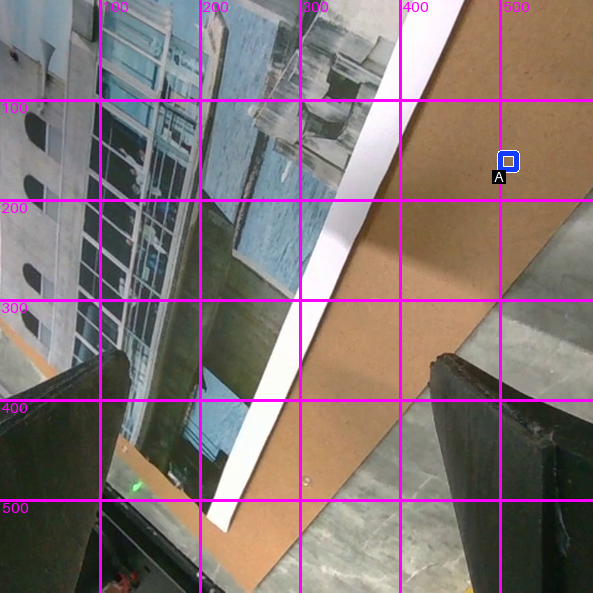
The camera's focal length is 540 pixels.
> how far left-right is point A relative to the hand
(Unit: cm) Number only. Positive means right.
6.3
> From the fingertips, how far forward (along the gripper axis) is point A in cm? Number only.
4.0
